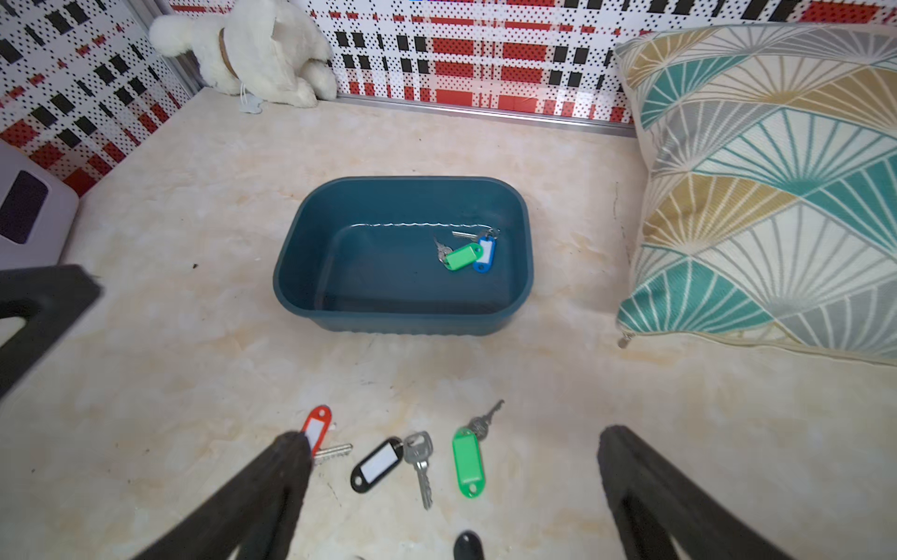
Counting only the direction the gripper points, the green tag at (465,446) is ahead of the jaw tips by 12 centimetres.
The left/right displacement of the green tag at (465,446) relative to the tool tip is 1 centimetre to the right.
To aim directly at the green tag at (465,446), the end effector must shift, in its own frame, down.
